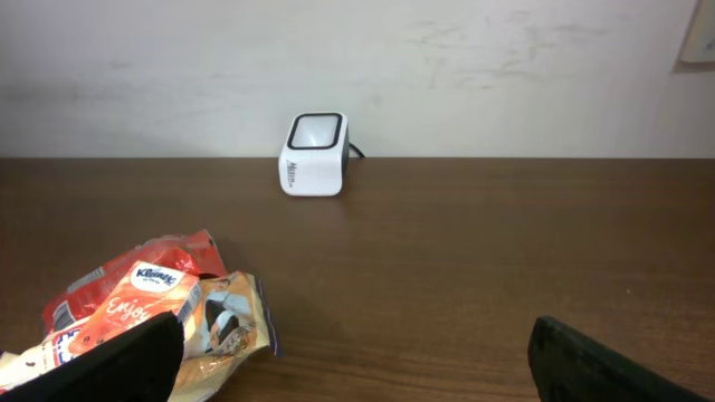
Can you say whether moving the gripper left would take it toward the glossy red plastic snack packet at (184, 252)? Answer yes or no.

yes

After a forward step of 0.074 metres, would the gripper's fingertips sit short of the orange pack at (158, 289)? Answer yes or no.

yes

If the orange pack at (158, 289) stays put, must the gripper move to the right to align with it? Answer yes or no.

no

